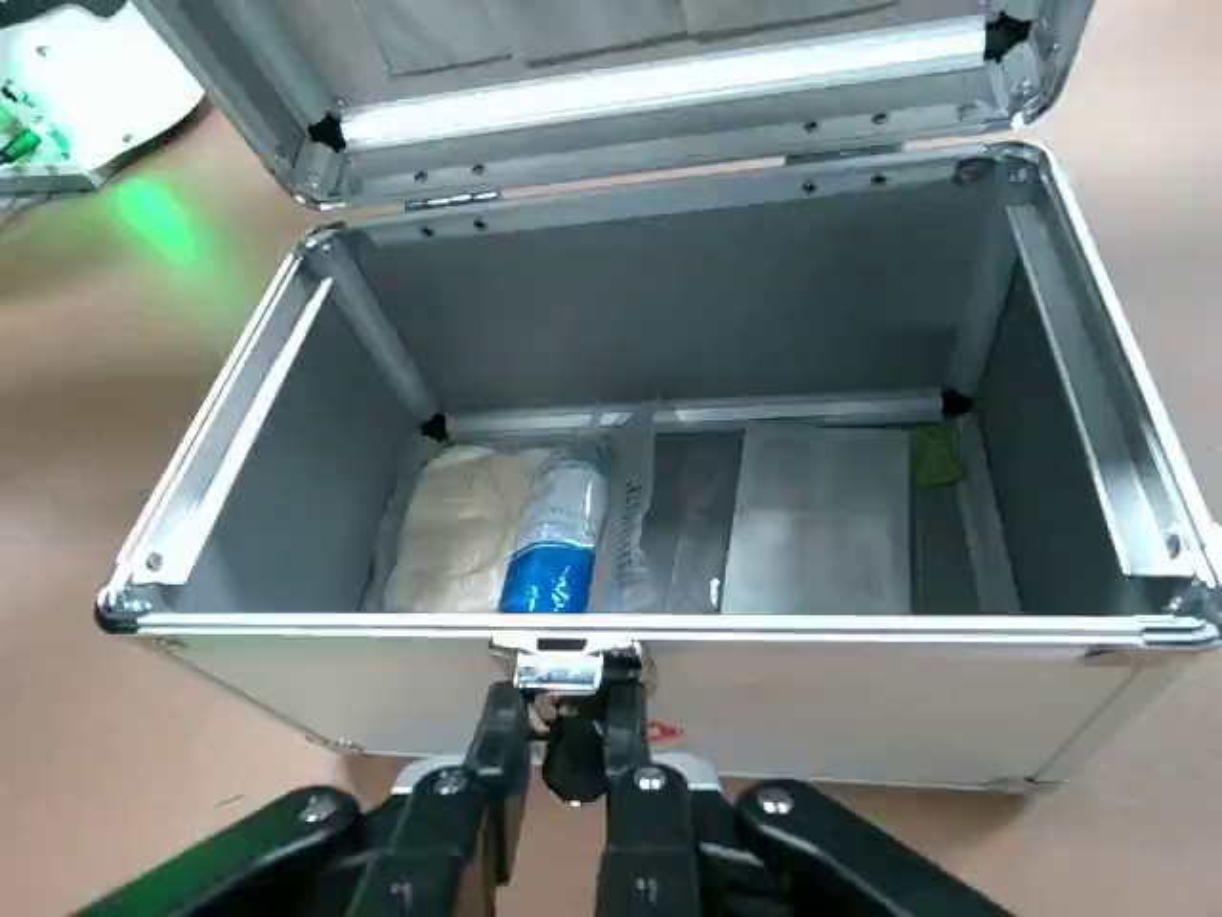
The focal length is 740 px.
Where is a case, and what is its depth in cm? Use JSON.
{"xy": [812, 266], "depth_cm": 25.9}
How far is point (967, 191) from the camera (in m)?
0.228
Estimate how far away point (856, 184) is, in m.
0.232
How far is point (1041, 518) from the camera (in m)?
0.208
